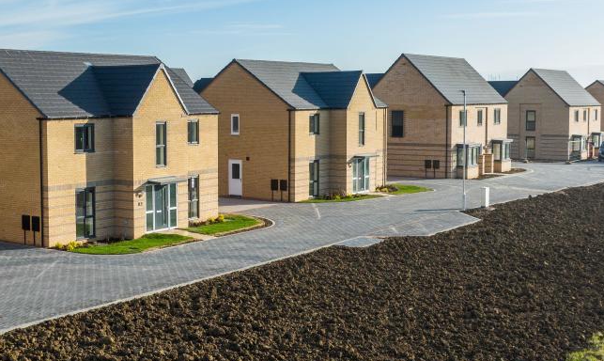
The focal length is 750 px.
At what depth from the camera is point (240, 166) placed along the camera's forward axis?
41377 millimetres

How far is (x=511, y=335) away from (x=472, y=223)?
15259mm

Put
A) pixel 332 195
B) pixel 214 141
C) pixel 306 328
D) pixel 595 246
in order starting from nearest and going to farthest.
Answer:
1. pixel 306 328
2. pixel 595 246
3. pixel 214 141
4. pixel 332 195

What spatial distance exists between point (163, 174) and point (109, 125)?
2997 millimetres

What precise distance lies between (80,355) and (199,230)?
15032 mm

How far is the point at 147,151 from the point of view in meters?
29.8

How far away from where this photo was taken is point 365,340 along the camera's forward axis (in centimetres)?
1756

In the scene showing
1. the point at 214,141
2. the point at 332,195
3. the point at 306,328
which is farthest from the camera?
the point at 332,195

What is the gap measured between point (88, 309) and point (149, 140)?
38.5ft

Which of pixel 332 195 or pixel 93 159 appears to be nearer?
pixel 93 159

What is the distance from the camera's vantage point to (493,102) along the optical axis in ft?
184

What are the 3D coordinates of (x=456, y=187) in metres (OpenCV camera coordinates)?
(9.53, 0.43, 46.29)

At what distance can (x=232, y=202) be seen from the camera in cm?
3990

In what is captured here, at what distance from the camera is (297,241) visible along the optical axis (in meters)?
28.5

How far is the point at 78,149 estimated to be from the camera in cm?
2836

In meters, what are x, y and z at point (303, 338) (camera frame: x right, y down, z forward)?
(0.05, 3.64, 17.58)

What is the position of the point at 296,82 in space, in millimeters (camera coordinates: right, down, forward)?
(-317, -5566, 42589)

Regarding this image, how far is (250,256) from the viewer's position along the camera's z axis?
25855mm

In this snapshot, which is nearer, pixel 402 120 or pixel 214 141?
pixel 214 141

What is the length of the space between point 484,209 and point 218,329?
21.9 metres

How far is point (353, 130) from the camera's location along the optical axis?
138ft

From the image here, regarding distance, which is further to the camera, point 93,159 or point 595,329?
point 93,159

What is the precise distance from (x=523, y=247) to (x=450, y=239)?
9.33 feet
